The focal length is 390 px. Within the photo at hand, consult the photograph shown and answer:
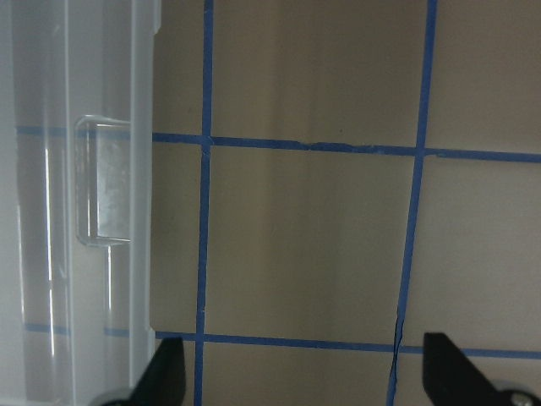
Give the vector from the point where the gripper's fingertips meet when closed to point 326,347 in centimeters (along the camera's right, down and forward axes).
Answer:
(5.5, 11.9, 32.2)

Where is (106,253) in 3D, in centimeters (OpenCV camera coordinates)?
(-19.7, 6.0, 46.7)

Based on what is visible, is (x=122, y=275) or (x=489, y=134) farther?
(x=122, y=275)

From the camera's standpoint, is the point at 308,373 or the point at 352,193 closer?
the point at 352,193

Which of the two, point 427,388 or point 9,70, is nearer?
point 427,388

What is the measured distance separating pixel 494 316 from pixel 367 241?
0.596 ft

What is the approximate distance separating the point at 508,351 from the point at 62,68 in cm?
61.7

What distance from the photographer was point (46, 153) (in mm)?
447

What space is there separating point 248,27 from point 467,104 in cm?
25.2

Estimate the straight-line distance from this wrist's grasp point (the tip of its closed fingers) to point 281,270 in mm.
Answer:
307

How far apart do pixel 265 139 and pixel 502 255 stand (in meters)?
0.307

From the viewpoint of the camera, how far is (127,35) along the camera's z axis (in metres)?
0.423

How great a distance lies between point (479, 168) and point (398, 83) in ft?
0.437

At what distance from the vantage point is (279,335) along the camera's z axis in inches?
18.92

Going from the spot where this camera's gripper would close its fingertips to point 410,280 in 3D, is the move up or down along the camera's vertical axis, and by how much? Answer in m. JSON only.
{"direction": "down", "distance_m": 0.034}

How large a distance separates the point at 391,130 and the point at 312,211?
0.414 feet

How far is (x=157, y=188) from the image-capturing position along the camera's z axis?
1.482 feet

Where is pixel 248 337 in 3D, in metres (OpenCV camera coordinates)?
(-0.029, 0.165, 0.482)

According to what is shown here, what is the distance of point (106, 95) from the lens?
1.427ft

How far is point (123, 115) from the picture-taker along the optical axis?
1.439 ft

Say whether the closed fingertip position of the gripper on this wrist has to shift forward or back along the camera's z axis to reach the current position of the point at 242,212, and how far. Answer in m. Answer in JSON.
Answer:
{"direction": "forward", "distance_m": 0.295}

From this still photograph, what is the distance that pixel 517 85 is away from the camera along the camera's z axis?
42.5 cm

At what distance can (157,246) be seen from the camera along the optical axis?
46.4 cm

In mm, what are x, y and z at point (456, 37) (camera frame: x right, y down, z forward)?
(196, -176, 417)

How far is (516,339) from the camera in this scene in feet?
1.562
